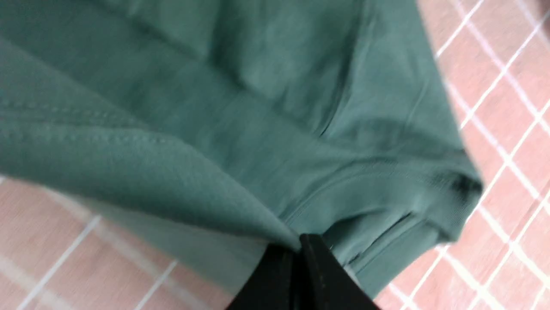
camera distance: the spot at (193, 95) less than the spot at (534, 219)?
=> yes
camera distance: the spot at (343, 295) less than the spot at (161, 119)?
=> yes
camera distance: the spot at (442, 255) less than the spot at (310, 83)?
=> no
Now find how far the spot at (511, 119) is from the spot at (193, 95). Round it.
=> 24 centimetres
